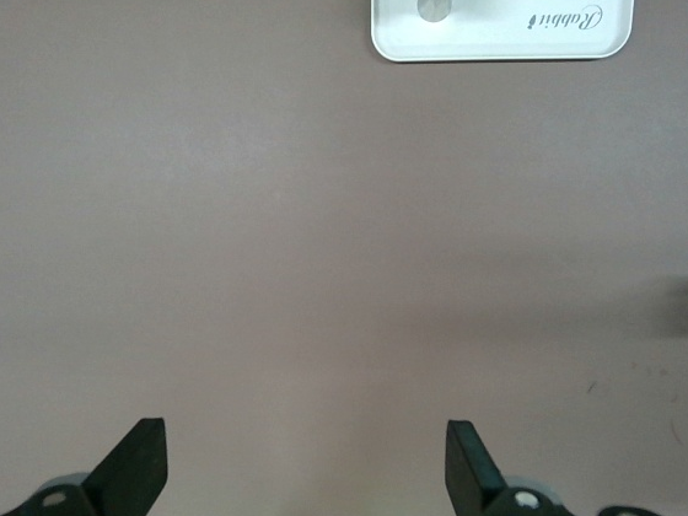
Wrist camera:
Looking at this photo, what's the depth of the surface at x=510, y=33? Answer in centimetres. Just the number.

58.5

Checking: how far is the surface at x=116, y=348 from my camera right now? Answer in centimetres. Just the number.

65.9

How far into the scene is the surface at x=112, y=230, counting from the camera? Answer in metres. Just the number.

0.636

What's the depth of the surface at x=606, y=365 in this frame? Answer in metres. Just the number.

0.643

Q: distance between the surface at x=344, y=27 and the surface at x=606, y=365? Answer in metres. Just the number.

0.559

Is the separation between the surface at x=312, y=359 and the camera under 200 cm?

Yes.

